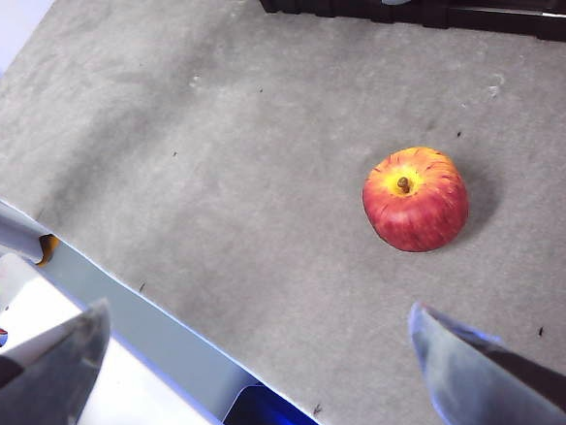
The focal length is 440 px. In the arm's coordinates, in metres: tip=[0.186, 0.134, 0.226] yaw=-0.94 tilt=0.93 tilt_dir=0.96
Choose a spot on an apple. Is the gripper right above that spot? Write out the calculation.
Apple: pixel (414, 194)
Where the gripper would land: (383, 404)
Error right in the picture ≈ 0.047 m
Error up in the picture ≈ 0.122 m
Picture right, in the arm's axes = (cos(yaw), sin(yaw)) = (cos(-0.94), sin(-0.94)) = (0.590, -0.808)
Picture up, in the arm's axes = (-sin(yaw), cos(yaw)) = (0.808, 0.590)
Move = error right × picture right + error up × picture up = 0.047 × (0.590, -0.808) + 0.122 × (0.808, 0.590) = (0.126, 0.034) m
Goal = tip + move = (0.186, 0.134) + (0.126, 0.034) = (0.312, 0.168) m
Length of the move = √(0.126² + 0.034²) = 0.131 m
Lined up (within 0.02 m)? 0.131 ≥ 0.02, so no
